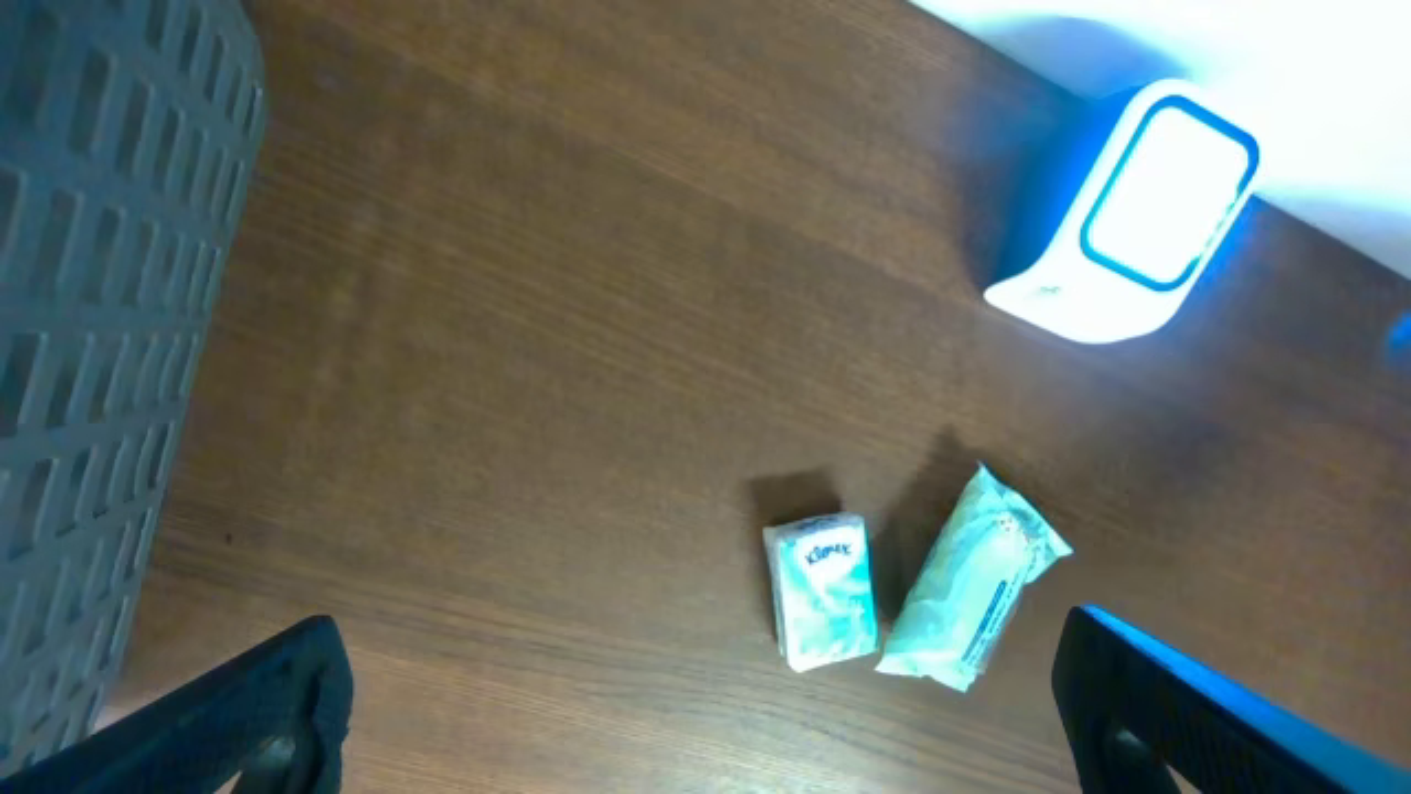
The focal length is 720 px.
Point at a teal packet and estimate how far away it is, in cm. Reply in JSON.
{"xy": [816, 548], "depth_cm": 38.0}
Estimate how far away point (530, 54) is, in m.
0.364
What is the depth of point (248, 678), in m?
0.077
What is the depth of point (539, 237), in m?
0.369
